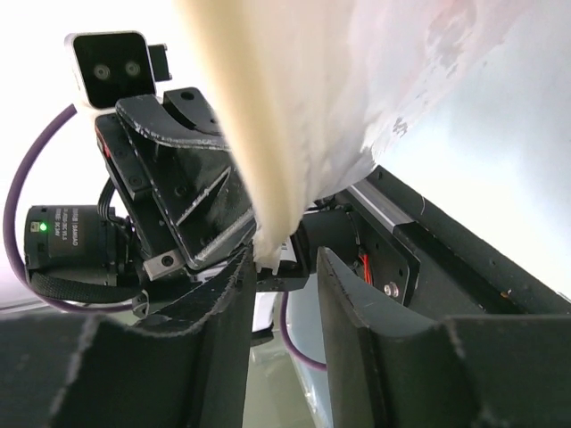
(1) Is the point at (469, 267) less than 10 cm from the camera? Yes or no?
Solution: No
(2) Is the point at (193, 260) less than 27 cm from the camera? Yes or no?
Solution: Yes
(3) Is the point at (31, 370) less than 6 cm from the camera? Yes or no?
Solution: Yes
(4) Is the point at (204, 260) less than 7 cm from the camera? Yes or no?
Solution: No
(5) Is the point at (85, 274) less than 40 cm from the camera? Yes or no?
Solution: Yes
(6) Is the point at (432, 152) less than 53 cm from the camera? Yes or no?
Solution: Yes
